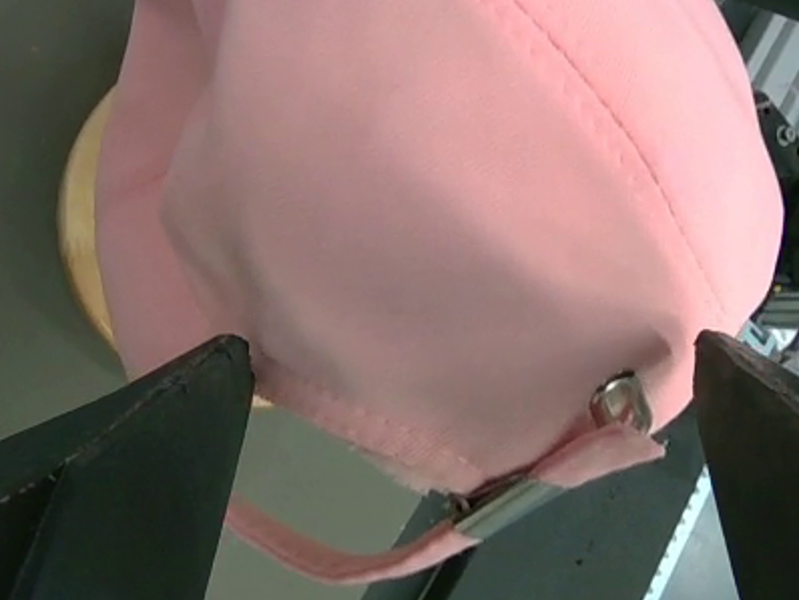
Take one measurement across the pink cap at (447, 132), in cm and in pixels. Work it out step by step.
Actual size ~ 14.7 cm
Edges: (123, 69), (779, 197)
Apparent size = sqrt((779 - 123)**2 + (197 - 69)**2) = 668 px
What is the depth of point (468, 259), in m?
0.14
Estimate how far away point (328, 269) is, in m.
0.14
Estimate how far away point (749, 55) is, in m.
0.51
